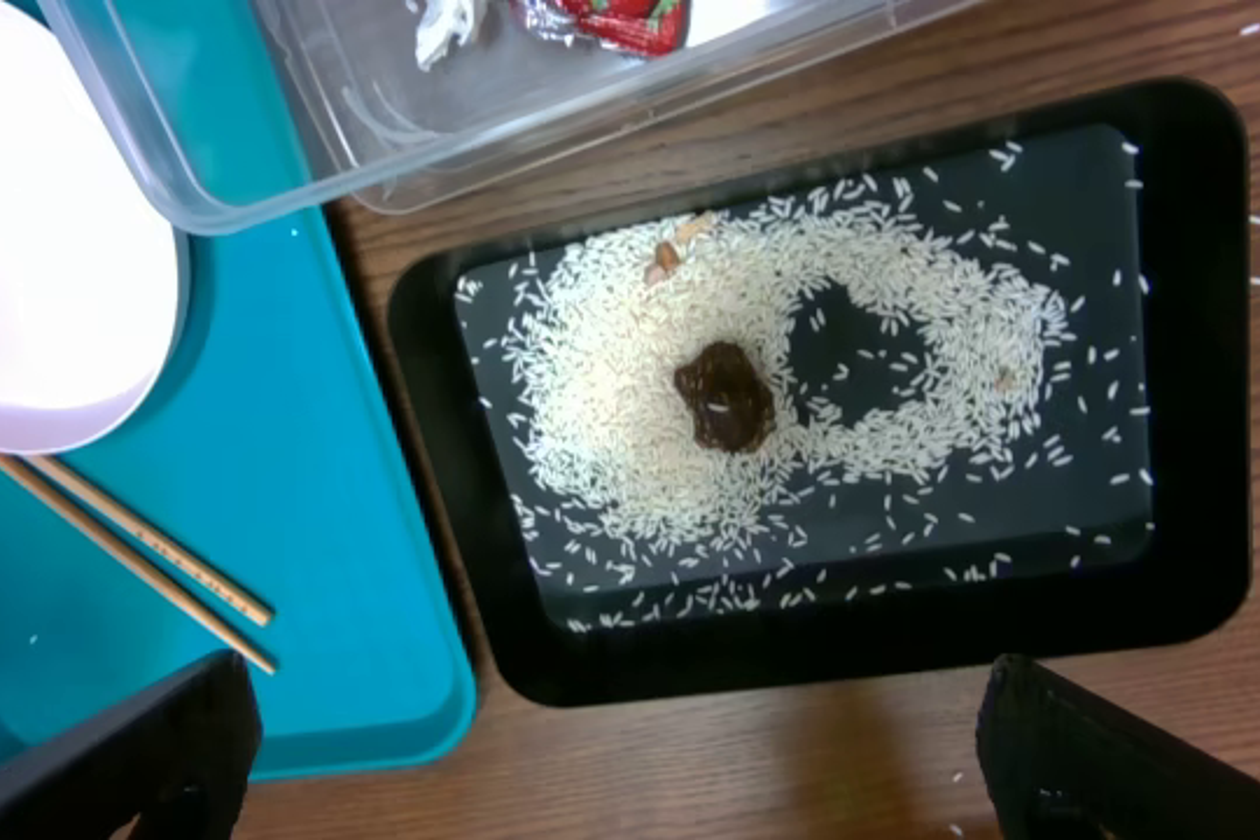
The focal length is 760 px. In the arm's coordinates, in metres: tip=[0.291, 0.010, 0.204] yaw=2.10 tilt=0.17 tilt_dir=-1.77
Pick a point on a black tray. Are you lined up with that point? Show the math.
Black tray: at (1158, 586)
Spot straight below the gripper: (687, 343)
Gap right in the image ~ 0.182 m
Gap up in the image ~ -0.087 m
Image right, in the arm's axes = (cos(yaw), sin(yaw)) = (cos(2.10), sin(2.10)) = (-0.505, 0.863)
Image up, in the arm's axes = (-sin(yaw), cos(yaw)) = (-0.863, -0.505)
Move = gap right * image right + gap up * image up = 0.182 * (-0.505, 0.863) + (-0.087) * (-0.863, -0.505) = (-0.017, 0.201) m
Goal = tip + move = (0.291, 0.010) + (-0.017, 0.201) = (0.274, 0.211) m
Distance to move = sqrt((-0.017)**2 + 0.201**2) = 0.202 m
Lined up (within 0.02 m)? 0.202 >= 0.02, so no
